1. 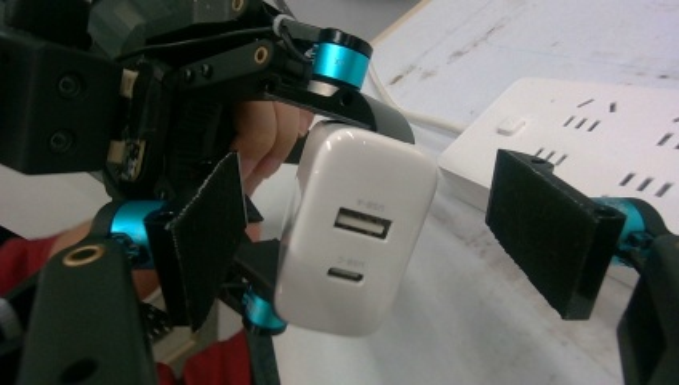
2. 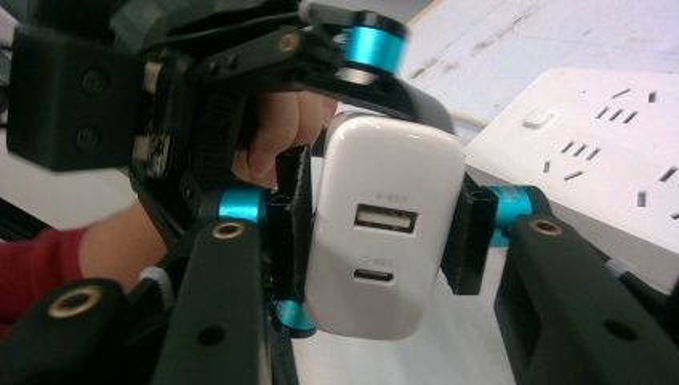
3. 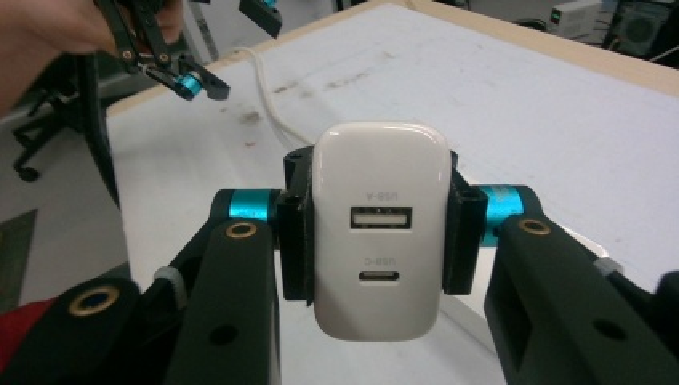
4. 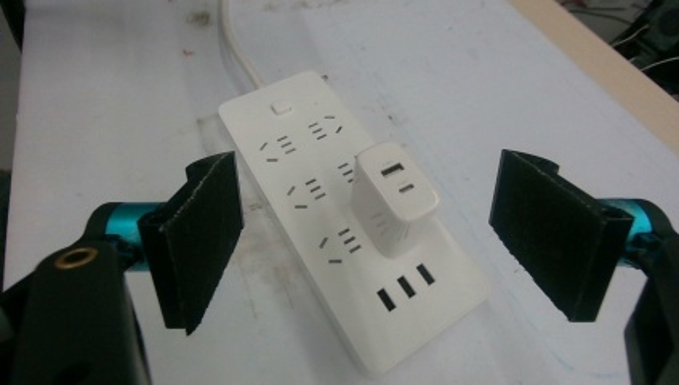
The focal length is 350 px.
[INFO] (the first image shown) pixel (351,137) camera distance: 0.08 meters
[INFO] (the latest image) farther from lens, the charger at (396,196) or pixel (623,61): pixel (623,61)
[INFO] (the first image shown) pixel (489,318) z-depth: 0.17 meters
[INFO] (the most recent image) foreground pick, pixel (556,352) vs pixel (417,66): pixel (556,352)
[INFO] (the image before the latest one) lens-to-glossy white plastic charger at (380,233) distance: 0.09 meters
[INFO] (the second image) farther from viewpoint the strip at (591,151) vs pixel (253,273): the strip at (591,151)
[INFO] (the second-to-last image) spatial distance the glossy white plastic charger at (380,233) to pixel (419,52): 0.45 meters
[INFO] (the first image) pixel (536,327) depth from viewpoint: 0.15 meters
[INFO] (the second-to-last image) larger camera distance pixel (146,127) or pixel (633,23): pixel (633,23)
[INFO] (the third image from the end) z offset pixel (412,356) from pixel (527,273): 0.11 meters
